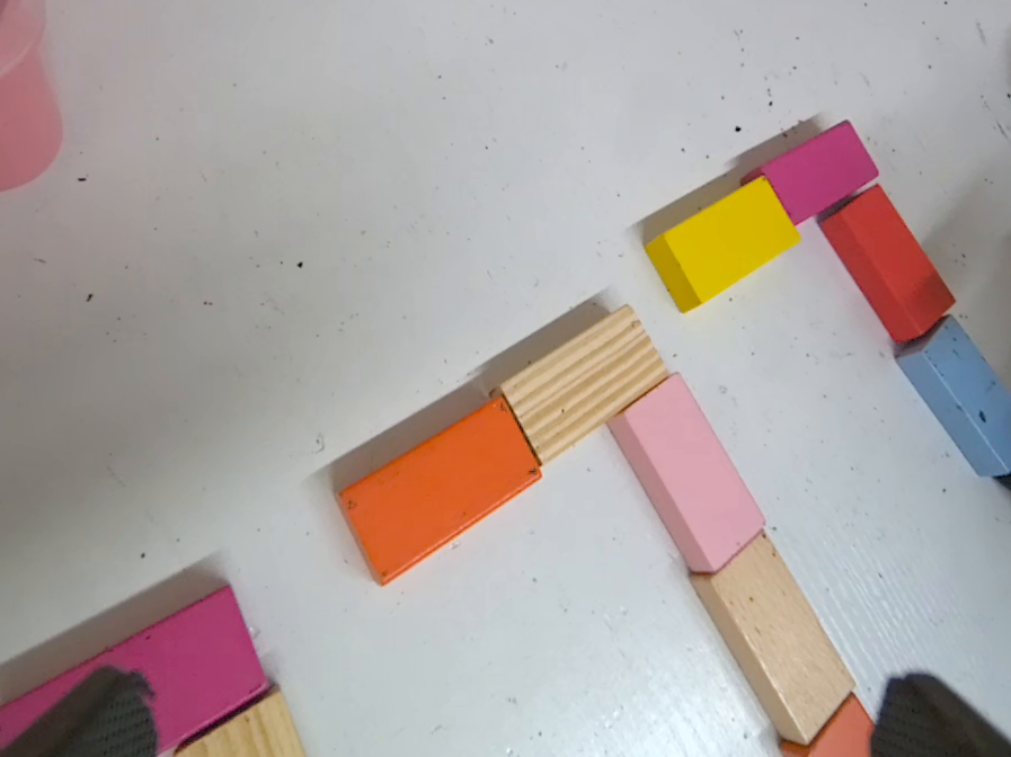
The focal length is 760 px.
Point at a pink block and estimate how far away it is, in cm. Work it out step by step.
Pixel: (668, 441)
Opposite edges: (650, 499), (727, 454)
Size in pixels = √((727 − 650)² + (499 − 454)²) = 89 px
Physical size ≈ 3.2 cm
Distance = focal length × physical size / size in pixels = 760 × 3.2 / 89 = 27.3 cm
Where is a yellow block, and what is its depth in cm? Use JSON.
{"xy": [706, 252], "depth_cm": 29.5}
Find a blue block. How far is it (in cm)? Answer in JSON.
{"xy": [961, 389], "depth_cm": 32.1}
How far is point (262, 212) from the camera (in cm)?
25.7
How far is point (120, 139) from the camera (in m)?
0.25
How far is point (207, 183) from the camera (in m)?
0.25
